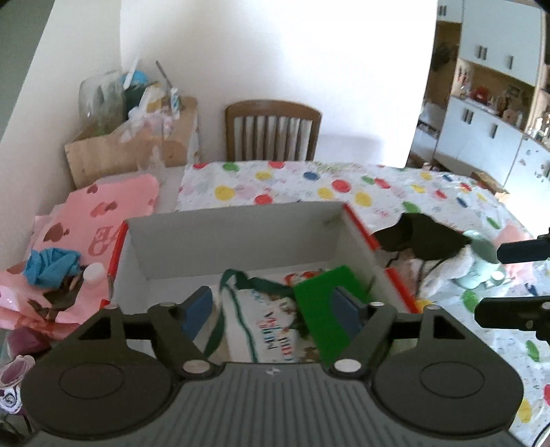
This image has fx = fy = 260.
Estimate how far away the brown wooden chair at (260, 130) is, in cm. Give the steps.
Real size ~ 43.8 cm
Edge pixels: (224, 130), (319, 130)
Size in pixels = 319 - 224 = 95 px
Depth = focal length * real size / size in pixels = 260 * 43.8 / 95 = 119.9 cm
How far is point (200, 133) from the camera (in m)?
1.143
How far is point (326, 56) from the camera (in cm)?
101.3
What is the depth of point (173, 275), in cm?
33.3
